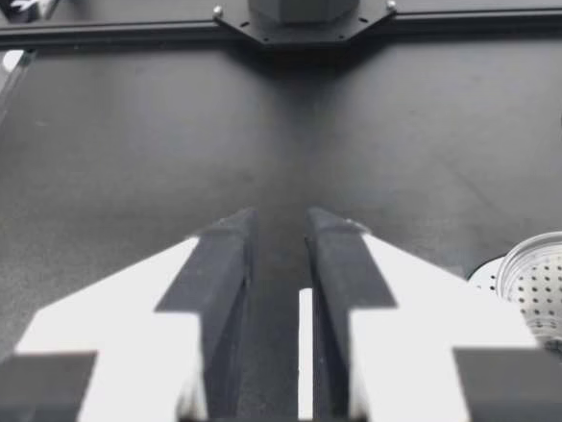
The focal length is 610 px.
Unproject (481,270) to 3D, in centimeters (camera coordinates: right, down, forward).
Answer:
(13.8, 4.1, 42.3)

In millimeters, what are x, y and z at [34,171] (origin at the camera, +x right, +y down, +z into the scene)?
(-226, -36, 557)

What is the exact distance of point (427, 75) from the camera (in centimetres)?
63.2

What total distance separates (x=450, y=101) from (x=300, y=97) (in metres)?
0.146

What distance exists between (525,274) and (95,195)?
35.1 centimetres

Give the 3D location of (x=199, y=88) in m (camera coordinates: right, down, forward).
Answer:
(-0.084, -0.126, 0.634)

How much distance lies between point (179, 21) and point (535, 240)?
1.542 ft

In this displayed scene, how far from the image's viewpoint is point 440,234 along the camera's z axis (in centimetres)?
48.3

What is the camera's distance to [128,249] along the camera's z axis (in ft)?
1.600

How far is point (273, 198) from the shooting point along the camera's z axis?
0.518 m

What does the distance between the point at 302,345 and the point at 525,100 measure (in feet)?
1.135

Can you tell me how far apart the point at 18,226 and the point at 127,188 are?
3.73 inches

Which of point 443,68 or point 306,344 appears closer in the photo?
point 306,344

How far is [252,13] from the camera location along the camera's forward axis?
682mm

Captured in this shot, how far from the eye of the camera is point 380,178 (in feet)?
1.738

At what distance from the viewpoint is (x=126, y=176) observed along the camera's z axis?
21.50 inches

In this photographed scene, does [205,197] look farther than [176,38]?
No

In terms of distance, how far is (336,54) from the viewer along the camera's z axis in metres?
0.667

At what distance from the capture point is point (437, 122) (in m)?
0.579

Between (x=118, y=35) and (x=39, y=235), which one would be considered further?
(x=118, y=35)

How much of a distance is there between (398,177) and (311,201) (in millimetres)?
79
